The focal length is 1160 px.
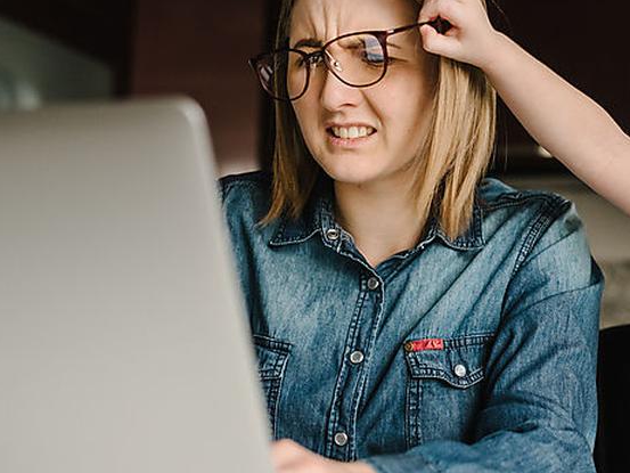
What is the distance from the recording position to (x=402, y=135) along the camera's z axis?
107 centimetres

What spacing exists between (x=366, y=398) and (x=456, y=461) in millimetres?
260

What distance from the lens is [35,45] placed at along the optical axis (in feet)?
11.0

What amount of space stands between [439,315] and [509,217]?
0.12m

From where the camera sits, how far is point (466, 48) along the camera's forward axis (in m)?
1.00

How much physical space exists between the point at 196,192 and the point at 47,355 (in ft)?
0.37

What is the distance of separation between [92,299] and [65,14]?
9.90 ft

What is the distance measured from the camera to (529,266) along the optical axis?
3.26 feet

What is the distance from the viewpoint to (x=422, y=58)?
107 cm

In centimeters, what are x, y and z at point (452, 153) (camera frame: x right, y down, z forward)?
(13, -8, 107)

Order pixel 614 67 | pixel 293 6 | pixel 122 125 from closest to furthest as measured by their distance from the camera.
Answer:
pixel 122 125 → pixel 293 6 → pixel 614 67

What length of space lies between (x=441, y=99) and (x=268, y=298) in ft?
0.80

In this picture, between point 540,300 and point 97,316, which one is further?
point 540,300

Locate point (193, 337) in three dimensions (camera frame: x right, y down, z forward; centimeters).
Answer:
(-5, 4, 47)

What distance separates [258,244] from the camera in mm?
1128

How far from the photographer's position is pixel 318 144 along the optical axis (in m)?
1.07

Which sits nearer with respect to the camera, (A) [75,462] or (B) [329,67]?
(A) [75,462]

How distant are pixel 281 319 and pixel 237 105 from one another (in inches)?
104

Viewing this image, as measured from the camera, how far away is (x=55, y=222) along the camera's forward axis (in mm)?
491

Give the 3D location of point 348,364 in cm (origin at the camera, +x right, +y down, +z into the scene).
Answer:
(3, 11, 103)

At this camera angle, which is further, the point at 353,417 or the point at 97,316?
the point at 353,417

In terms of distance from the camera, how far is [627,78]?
329 cm

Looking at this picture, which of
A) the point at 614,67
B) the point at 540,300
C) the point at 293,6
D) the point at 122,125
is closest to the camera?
the point at 122,125
